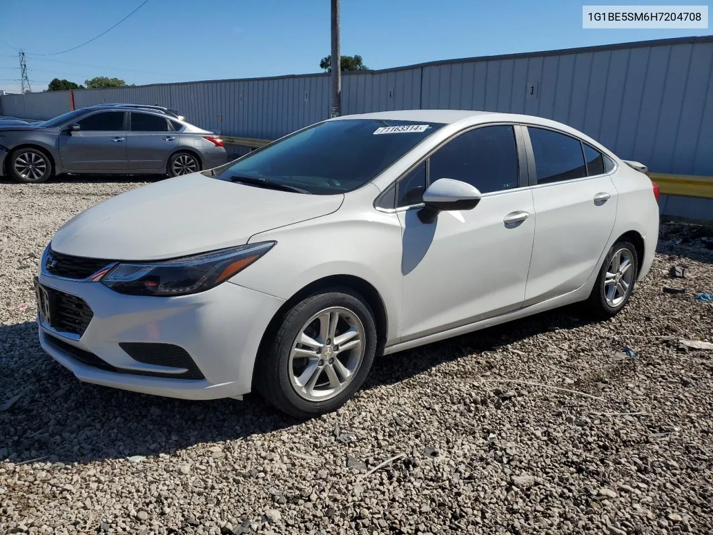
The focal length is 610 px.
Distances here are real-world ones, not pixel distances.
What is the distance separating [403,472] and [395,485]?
0.11 meters

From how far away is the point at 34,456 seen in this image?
2883mm

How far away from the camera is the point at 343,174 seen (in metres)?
3.62

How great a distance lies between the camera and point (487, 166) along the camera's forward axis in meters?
3.94

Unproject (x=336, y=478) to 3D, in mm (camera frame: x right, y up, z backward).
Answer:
(-94, -980, -2807)

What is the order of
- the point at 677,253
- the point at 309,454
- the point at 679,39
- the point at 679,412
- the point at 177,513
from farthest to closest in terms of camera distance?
the point at 679,39 > the point at 677,253 > the point at 679,412 > the point at 309,454 > the point at 177,513

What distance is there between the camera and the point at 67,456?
2895 mm

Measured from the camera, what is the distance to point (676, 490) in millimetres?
2799

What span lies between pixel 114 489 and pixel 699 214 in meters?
9.30

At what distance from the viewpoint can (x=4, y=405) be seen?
3.31 metres

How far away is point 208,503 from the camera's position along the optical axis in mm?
2600

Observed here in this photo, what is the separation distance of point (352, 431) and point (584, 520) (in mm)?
1197

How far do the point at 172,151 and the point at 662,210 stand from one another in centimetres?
915

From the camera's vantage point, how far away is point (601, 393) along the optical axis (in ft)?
12.3

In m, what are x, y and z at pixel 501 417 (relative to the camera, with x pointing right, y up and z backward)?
(0.82, -0.85, -3.42)

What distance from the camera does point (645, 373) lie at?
160 inches

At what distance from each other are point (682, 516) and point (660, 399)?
1201 millimetres

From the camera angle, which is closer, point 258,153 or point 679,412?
point 679,412

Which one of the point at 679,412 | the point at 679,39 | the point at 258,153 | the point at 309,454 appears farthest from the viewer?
the point at 679,39

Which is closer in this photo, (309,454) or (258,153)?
(309,454)

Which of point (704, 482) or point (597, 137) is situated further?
point (597, 137)

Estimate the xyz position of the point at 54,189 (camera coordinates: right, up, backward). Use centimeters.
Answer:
(-546, 140, -1095)

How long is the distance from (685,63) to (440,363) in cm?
767
